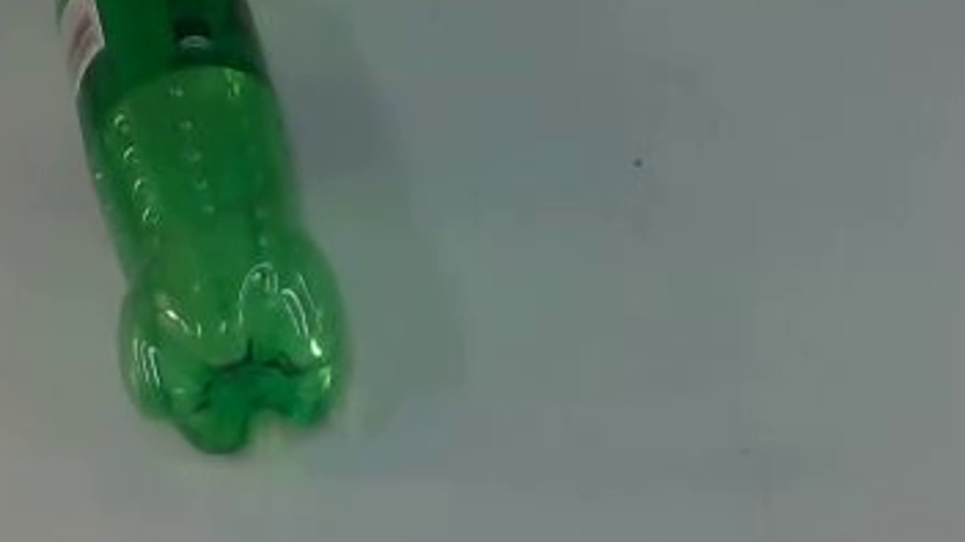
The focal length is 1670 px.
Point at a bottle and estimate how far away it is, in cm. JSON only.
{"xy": [232, 317], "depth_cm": 43.3}
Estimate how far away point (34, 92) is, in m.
0.56
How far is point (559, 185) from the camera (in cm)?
52.6
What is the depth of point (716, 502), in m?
0.45
